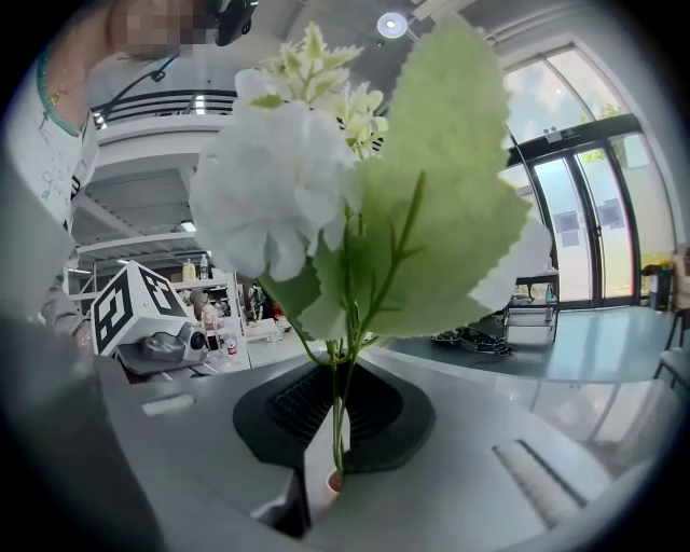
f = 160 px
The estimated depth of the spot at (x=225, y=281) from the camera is 1237 millimeters.
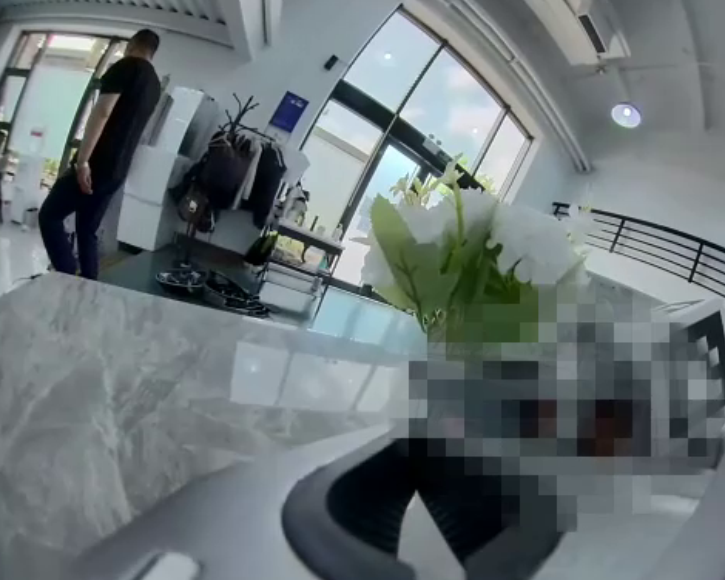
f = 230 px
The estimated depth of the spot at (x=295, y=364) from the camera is 430 millimeters.
